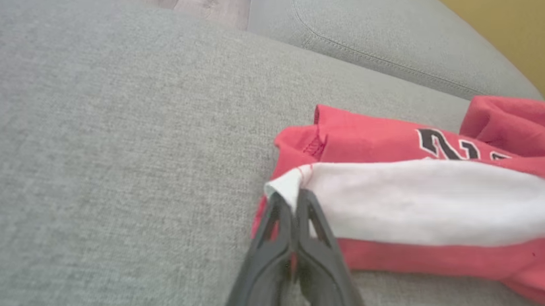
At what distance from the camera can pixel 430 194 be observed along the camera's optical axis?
11.2cm

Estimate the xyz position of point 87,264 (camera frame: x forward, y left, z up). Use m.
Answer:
(0.091, 0.052, -0.031)

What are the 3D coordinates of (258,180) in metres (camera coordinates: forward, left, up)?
(0.133, 0.006, -0.011)

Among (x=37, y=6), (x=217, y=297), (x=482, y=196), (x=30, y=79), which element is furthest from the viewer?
(x=37, y=6)

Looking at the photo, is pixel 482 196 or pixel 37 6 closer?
pixel 482 196

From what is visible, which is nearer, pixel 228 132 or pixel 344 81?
pixel 228 132

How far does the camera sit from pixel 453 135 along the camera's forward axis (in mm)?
136

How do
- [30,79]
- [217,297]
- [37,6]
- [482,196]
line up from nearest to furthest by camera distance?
1. [217,297]
2. [482,196]
3. [30,79]
4. [37,6]

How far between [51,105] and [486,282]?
0.192m

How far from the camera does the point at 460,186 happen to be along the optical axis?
0.372ft

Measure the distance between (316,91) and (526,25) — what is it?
2.761 ft

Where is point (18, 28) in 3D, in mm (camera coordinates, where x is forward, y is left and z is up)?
(170, 129, 63)

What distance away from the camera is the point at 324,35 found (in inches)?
18.43

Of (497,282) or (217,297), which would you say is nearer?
(217,297)

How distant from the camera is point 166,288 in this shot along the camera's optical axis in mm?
92

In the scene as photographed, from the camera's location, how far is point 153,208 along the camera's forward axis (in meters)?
0.110

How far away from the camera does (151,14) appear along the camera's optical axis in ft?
0.761

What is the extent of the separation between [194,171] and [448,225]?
0.314ft

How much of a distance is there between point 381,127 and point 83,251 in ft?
0.367

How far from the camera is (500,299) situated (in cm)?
12.0

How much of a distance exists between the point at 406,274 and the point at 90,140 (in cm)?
13.0

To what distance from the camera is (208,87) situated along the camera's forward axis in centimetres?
17.5

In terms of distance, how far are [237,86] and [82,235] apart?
11.5 cm
